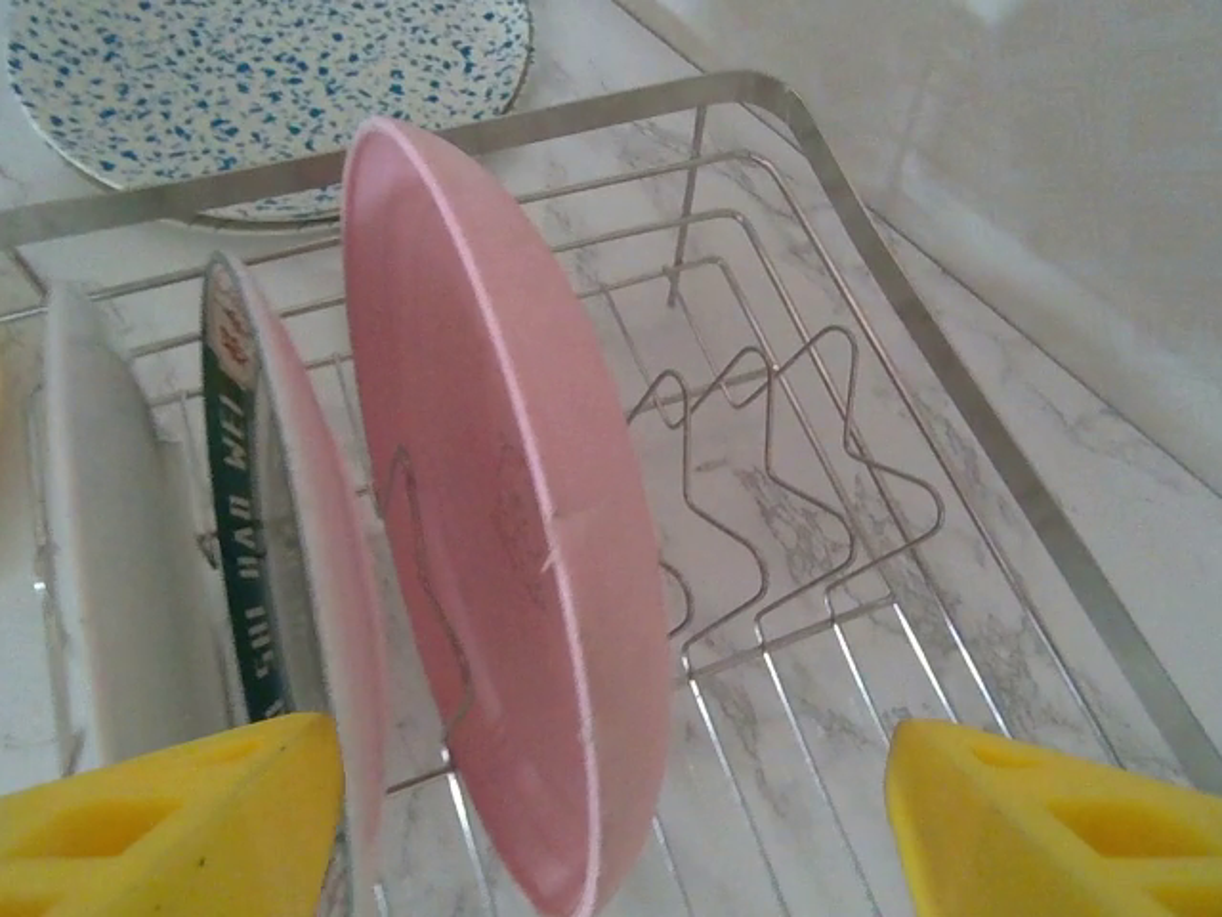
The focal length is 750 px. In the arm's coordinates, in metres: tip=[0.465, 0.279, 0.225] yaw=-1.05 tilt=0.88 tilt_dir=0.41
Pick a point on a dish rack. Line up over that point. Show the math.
Dish rack: at (760, 323)
Where the gripper would land: (595, 767)
Gap right in the picture: about 0.096 m
Gap up in the picture: about 0.214 m
Picture right, in the arm's axes = (cos(yaw), sin(yaw)) = (cos(-1.05), sin(-1.05)) = (0.498, -0.867)
Picture up, in the arm's axes = (-sin(yaw), cos(yaw)) = (0.867, 0.498)
Move = gap right * picture right + gap up * picture up = 0.096 * (0.498, -0.867) + 0.214 * (0.867, 0.498) = (0.233, 0.023) m
Target = tip + move = (0.465, 0.279) + (0.233, 0.023) = (0.698, 0.302) m
Distance to move = sqrt(0.233^2 + 0.023^2) = 0.234 m
Lined up to begin with (within 0.02 m)? 0.234 >= 0.02, so no
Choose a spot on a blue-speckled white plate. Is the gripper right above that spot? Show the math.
Blue-speckled white plate: at (149, 90)
Where the gripper would land: (595, 767)
Gap right in the picture: about -0.209 m
Gap up in the picture: about 0.317 m
Picture right, in the arm's axes = (cos(yaw), sin(yaw)) = (cos(-1.05), sin(-1.05)) = (0.498, -0.867)
Picture up, in the arm's axes = (-sin(yaw), cos(yaw)) = (0.867, 0.498)
Move = gap right * picture right + gap up * picture up = -0.209 * (0.498, -0.867) + 0.317 * (0.867, 0.498) = (0.171, 0.339) m
Target = tip + move = (0.465, 0.279) + (0.171, 0.339) = (0.636, 0.618) m
Distance to move = sqrt(0.171^2 + 0.339^2) = 0.380 m
Lined up (within 0.02 m)? 0.380 >= 0.02, so no
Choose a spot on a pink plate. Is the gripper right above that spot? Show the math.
Pink plate: at (527, 428)
Where the gripper would land: (595, 767)
Gap right in the picture: about -0.014 m
Gap up in the picture: about 0.045 m
Picture right, in the arm's axes = (cos(yaw), sin(yaw)) = (cos(-1.05), sin(-1.05)) = (0.498, -0.867)
Picture up, in the arm's axes = (-sin(yaw), cos(yaw)) = (0.867, 0.498)
Move = gap right * picture right + gap up * picture up = -0.014 * (0.498, -0.867) + 0.045 * (0.867, 0.498) = (0.032, 0.035) m
Target = tip + move = (0.465, 0.279) + (0.032, 0.035) = (0.497, 0.314) m
Distance to move = sqrt(0.032^2 + 0.035^2) = 0.047 m
Lined up (within 0.02 m)? 0.047 >= 0.02, so no
